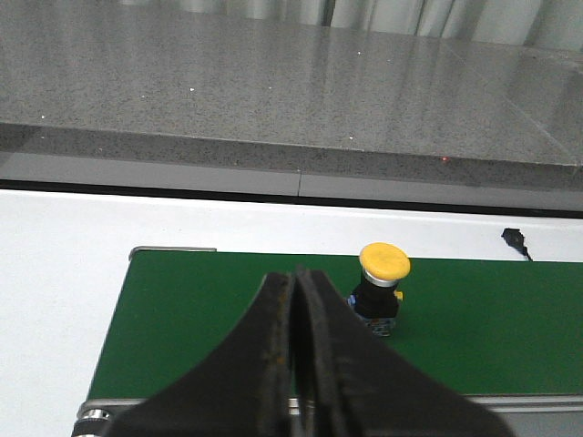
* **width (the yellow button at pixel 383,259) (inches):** 1.4
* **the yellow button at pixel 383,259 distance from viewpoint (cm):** 31.3
